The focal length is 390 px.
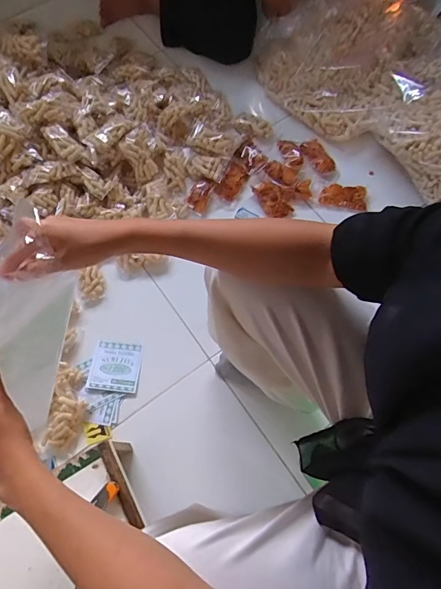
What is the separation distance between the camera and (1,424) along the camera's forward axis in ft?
1.171

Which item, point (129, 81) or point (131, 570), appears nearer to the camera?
point (131, 570)

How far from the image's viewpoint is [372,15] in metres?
1.046

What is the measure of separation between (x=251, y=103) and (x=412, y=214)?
82.2 centimetres

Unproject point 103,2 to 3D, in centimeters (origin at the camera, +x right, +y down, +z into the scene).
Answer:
(-33.4, -82.9, 111.0)

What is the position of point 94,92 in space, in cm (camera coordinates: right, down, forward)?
(-29.4, -47.0, 90.7)

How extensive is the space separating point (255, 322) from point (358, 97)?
83.4 centimetres

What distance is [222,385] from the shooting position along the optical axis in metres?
0.772

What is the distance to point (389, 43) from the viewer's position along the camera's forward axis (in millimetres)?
1020

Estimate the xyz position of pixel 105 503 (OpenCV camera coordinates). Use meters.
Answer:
(-0.161, 0.290, 0.544)

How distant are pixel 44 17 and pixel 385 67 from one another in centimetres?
98.8

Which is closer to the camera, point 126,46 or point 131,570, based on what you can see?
point 131,570

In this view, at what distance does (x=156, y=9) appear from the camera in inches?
44.15

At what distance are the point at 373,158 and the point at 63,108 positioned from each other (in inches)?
28.30

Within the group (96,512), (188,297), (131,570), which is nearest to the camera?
(131,570)

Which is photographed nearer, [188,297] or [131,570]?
[131,570]

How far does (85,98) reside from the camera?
88.3cm

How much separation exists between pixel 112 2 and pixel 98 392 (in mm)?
1077

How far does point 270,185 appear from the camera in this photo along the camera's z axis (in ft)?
2.936

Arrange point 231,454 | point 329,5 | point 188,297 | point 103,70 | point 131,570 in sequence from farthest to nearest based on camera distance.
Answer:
point 103,70 → point 329,5 → point 188,297 → point 231,454 → point 131,570

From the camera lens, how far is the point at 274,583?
0.358 metres

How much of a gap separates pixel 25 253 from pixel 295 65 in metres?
0.952

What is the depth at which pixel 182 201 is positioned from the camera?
0.909m
